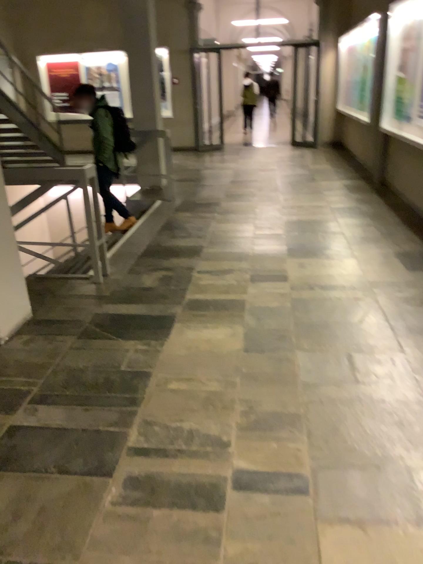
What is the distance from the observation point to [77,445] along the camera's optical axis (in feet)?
6.57

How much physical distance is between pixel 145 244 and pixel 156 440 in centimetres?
280

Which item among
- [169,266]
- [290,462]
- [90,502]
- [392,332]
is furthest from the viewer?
[169,266]

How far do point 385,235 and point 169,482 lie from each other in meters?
3.44

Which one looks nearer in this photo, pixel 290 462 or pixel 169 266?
pixel 290 462

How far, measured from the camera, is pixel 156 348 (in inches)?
108

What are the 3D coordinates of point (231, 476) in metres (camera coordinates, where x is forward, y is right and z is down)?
(1.80, 0.08, 0.77)

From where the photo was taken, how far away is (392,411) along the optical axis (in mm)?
2135

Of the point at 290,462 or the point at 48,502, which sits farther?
the point at 290,462

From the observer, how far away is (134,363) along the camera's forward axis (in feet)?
8.46

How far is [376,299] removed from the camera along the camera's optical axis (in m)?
3.23

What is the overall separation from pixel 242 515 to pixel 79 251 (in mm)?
2948

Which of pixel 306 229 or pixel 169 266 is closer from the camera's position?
pixel 169 266

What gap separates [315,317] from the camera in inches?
119

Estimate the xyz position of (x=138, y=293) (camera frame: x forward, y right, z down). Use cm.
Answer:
(346, -53, 13)

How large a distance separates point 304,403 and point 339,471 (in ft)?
1.38

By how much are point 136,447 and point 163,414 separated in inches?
9.0

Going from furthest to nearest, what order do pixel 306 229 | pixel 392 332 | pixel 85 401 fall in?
pixel 306 229, pixel 392 332, pixel 85 401

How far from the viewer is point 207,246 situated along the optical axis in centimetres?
443

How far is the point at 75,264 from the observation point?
3920 mm

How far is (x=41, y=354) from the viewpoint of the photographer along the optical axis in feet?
8.83

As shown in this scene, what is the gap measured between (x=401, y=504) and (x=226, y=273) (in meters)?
2.35

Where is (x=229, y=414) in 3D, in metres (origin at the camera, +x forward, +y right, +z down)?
(2.13, 0.08, 0.63)
